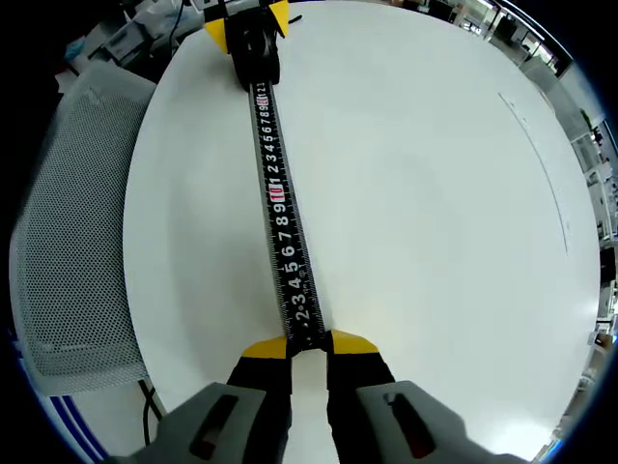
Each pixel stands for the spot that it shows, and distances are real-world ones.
the spot at pixel 180,100–the spot at pixel 179,313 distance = 0.248 m
the spot at pixel 234,108 z distance from camera = 0.162 m
the spot at pixel 304,202 vs the spot at pixel 257,356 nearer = the spot at pixel 257,356
